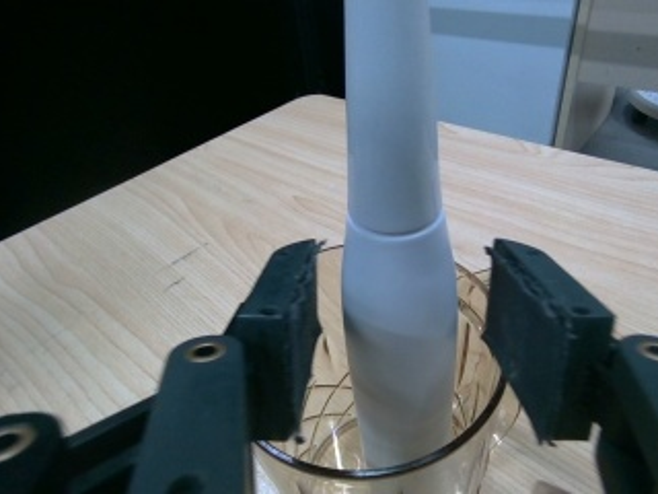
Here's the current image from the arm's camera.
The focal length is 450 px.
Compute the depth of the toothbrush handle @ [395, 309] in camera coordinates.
Roughly 3.4 inches.
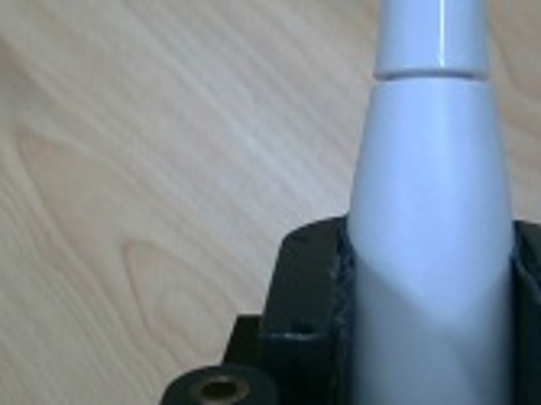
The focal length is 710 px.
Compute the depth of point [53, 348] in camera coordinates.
Roughly 8.1 inches.
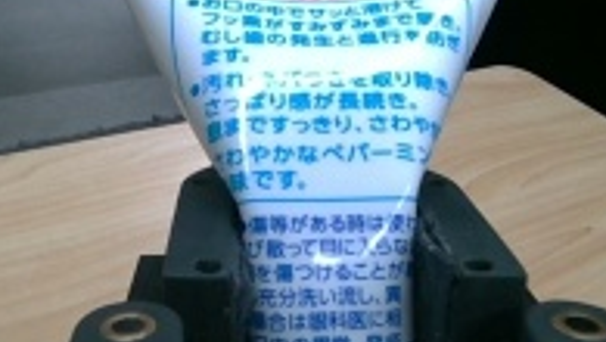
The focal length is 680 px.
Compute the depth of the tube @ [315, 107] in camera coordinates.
Roughly 3.5 inches.
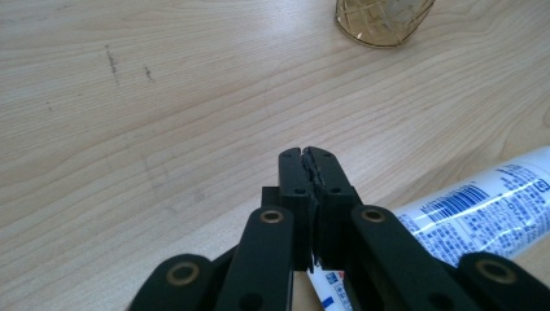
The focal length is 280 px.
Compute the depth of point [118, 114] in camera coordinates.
Roughly 7.1 inches.
